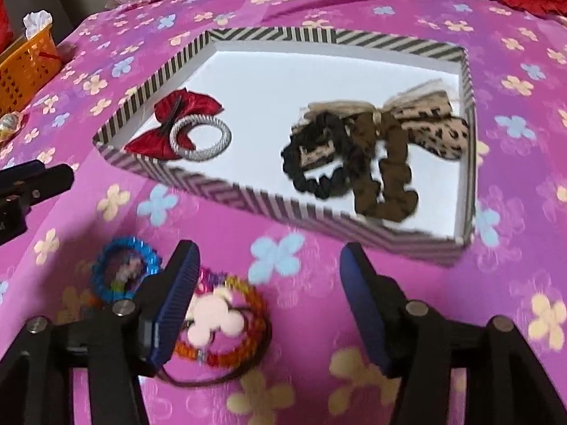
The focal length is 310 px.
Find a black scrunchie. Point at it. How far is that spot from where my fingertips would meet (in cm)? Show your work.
Where the fingertips would meet: at (269, 253), depth ≈ 12.9 cm
Black scrunchie: at (326, 127), depth ≈ 22.5 cm
Forward = object depth − fingertip depth = 22.5 − 12.9 = 9.6 cm
Right of the fingertips ≈ 4.3 cm
Down from the fingertips ≈ -6.7 cm
Total distance = √(forward² + right² + down²) = √(9.6² + 4.3² + (-6.7)²) = 12.5 cm
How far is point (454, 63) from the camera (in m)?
0.267
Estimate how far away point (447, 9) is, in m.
0.399
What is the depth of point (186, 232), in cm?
22.4
